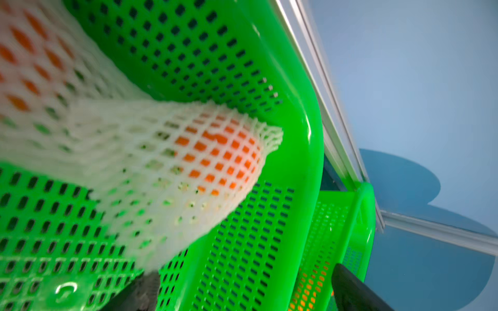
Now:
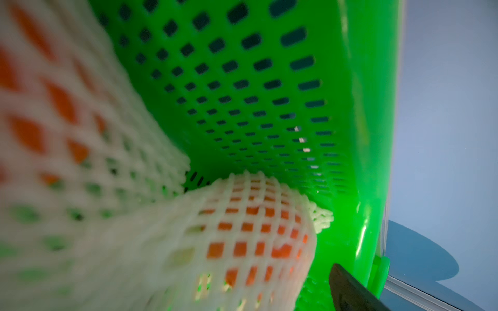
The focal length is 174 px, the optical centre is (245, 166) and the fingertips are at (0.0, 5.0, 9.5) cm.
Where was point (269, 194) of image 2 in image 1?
[208, 108]
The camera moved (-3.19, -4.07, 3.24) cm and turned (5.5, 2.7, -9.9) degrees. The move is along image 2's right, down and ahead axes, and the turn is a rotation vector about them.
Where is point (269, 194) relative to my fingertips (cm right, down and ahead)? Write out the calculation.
In image 1: (208, 108)
Lens distortion: small, but non-square pixels can throw off triangulation
Depth ≈ 8.1 cm
Right of the camera = (x - centre x) · depth / focal length = (269 - 245) · 8.1 / 174 = 1.1 cm
Down from the camera = (y - centre y) · depth / focal length = (194 - 166) · 8.1 / 174 = 1.3 cm
Offset = (right, down, depth) - fingertips = (1.1, 1.3, 8.1) - (0.0, 5.0, 9.5) = (1.1, -3.7, -1.4) cm
If I closed now, would that point be between the fingertips? no
